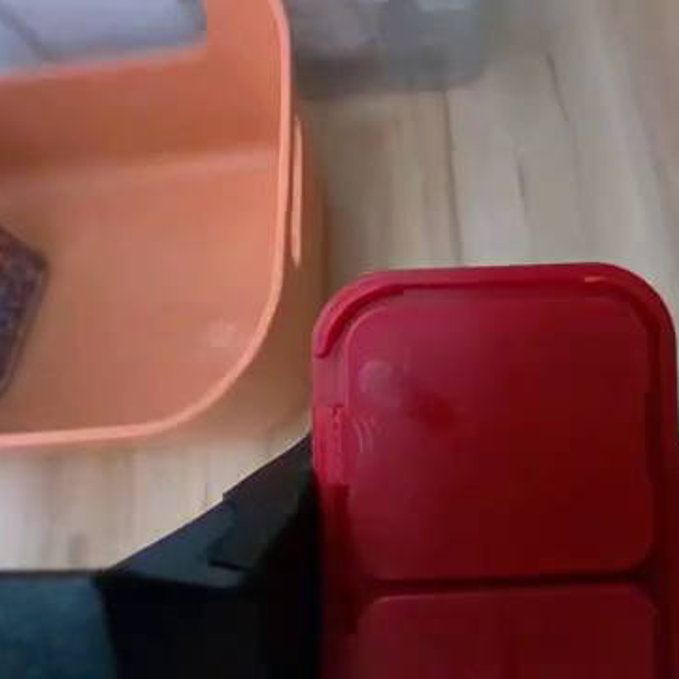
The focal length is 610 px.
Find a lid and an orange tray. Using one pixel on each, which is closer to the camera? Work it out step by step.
Lid: at (496, 402), depth ~ 7.7 cm
Orange tray: at (127, 159), depth ~ 23.7 cm
Depths: 7.7 < 23.7
Closer to the camera: lid
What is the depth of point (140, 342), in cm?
21.7
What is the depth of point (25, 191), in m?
0.240
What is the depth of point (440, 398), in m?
0.078
